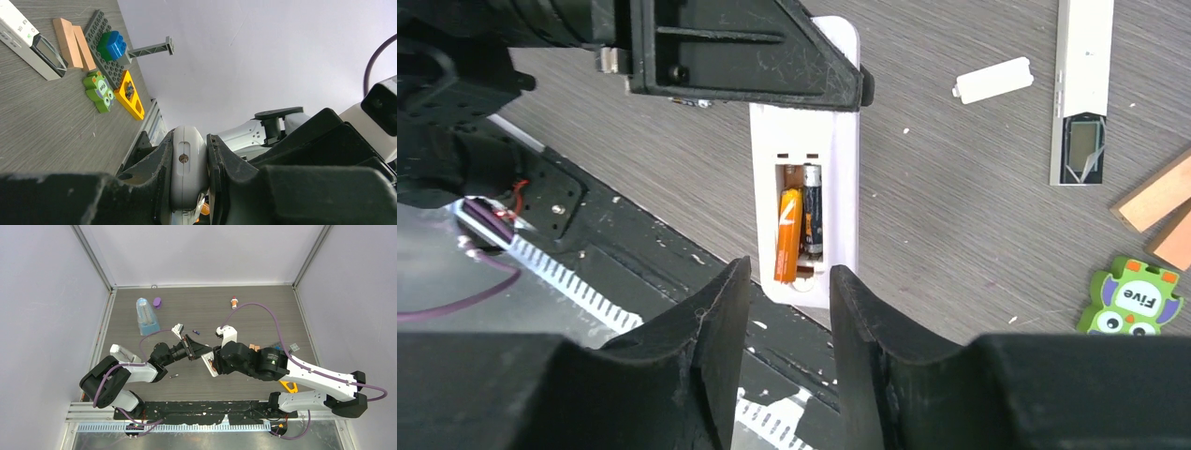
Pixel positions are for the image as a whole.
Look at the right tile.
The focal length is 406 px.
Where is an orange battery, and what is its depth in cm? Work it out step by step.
Pixel: (788, 234)
Edge pixels: (785, 282), (792, 188)
Span in the image = √((792 − 785)² + (282 − 188)²) = 94 px
Physical span ≈ 4.4 cm
Depth = focal length × physical span ÷ span in the image = 406 × 4.4 ÷ 94 = 19.0 cm
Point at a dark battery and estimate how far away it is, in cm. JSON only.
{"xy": [811, 211], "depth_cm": 18.3}
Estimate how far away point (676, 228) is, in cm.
40.5
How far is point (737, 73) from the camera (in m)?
0.162
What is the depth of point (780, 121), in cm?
17.5
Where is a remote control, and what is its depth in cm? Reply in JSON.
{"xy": [805, 131], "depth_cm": 17.3}
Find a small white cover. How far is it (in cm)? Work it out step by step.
Pixel: (991, 80)
Edge pixels: (952, 92), (1029, 70)
Span in the image = √((1029 − 952)² + (92 − 70)²) = 80 px
Physical span ≈ 6.2 cm
Depth = focal length × physical span ÷ span in the image = 406 × 6.2 ÷ 80 = 31.5 cm
